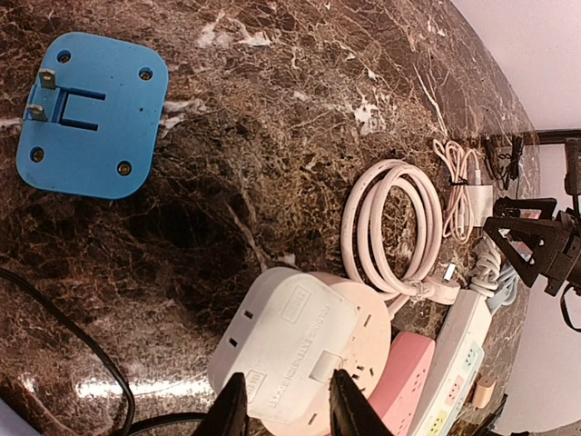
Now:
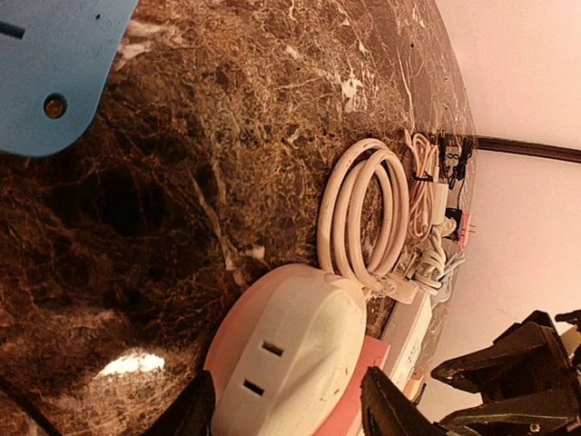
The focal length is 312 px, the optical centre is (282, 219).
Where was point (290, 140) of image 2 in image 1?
[308, 167]
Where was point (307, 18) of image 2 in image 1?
[310, 64]
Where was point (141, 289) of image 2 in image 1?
[194, 285]
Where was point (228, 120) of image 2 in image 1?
[251, 159]
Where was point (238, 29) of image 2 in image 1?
[249, 89]
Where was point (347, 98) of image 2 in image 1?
[361, 123]
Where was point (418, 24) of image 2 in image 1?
[436, 34]
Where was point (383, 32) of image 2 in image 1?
[394, 53]
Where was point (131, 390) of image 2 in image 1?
[187, 363]
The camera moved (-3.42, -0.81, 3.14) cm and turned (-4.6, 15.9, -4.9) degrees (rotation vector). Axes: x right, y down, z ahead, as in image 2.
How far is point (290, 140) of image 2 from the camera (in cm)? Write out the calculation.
In image 1: (308, 167)
Lens distortion: small
Without the rotation = (308, 167) rotated by (4.6, -15.9, 4.9) degrees = (226, 139)
Disparity in x = 226 - 290 = -64 px
Pixels from centre = 226 - 282 = -56 px
Depth = (focal length * move right - pixels from centre * move ahead) / disparity = (312 * (-3.42) - (-56) * 3.14) / (-64) = (-1067.04 - (-175.84)) / (-64) = -891.2 / (-64) = 13.9 cm
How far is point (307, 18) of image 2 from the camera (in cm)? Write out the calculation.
In image 1: (310, 64)
Lens distortion: too large to triangulate
Estimated depth: about 13.3 cm
